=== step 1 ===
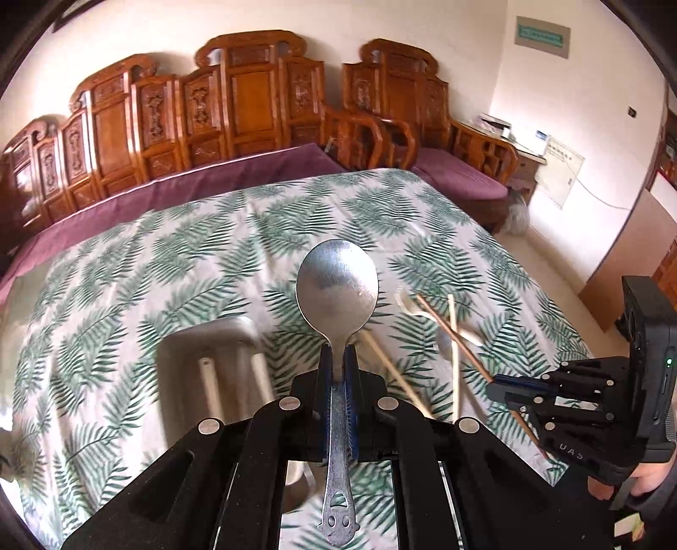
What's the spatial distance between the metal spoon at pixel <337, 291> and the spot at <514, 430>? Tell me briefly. About 0.305m apart.
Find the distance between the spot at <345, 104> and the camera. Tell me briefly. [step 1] 1.081m or so.
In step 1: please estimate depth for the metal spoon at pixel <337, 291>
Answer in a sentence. Its depth is about 0.157m.
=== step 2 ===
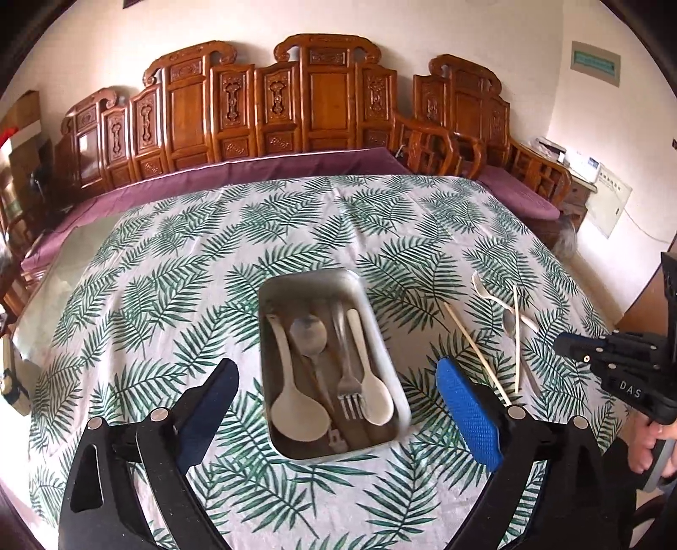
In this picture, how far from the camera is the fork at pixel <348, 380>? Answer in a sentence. The depth is 0.273m.
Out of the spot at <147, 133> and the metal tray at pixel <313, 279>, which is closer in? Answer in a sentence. The metal tray at pixel <313, 279> is closer to the camera.
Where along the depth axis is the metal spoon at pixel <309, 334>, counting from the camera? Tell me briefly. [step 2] 0.297m.
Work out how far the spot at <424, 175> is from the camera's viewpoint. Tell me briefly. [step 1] Maybe 0.925m.
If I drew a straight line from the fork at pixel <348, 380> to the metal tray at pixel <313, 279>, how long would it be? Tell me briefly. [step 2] 0.130m or so.
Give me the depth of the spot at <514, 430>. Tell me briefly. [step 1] Looks like 0.242m.
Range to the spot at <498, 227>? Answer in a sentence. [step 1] That's 1.208m.
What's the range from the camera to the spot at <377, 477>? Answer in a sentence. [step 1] The depth is 0.215m.
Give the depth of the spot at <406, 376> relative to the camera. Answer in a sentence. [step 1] I'd estimate 0.298m.
